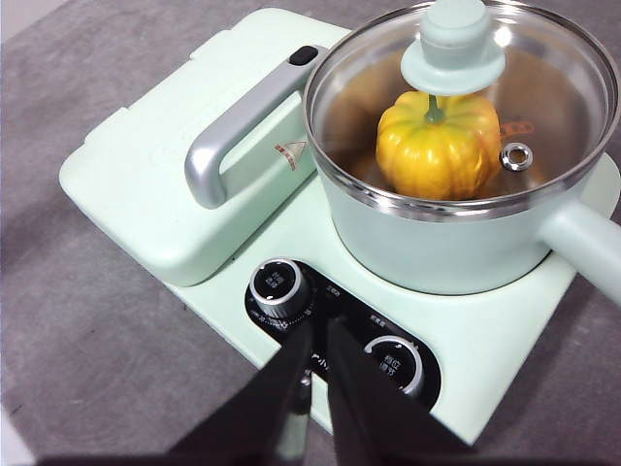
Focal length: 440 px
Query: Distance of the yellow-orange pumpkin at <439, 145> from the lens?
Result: 26.8 cm.
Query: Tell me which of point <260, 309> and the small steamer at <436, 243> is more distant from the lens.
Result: Point <260, 309>.
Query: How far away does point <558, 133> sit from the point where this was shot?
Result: 25.5 cm.
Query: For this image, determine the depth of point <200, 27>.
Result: 60.4 cm.
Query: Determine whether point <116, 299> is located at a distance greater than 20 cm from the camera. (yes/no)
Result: Yes.
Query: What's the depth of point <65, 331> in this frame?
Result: 36.7 cm.
